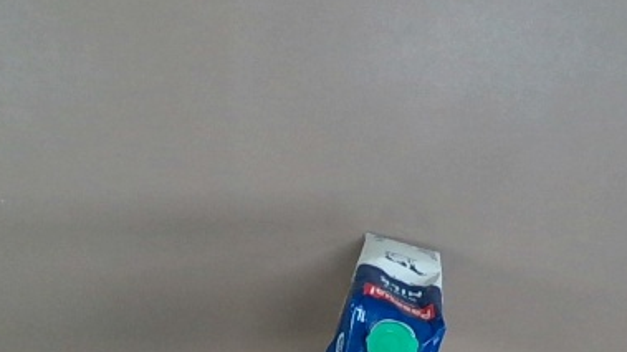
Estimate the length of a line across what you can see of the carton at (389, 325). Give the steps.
True size ≈ 7.5 cm
Endpoints: (341, 313), (442, 339)
Size in the image = sqrt((442 - 341)^2 + (339 - 313)^2) = 104 px
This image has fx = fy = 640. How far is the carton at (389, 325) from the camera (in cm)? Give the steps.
Depth = focal length * true size / size in the image = 640 * 7.5 / 104 = 46.2 cm
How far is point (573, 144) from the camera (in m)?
0.605
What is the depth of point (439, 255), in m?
0.629
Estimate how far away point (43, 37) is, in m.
0.592
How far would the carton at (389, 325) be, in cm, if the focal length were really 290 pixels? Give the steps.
Depth = focal length * true size / size in the image = 290 * 7.5 / 104 = 20.9 cm
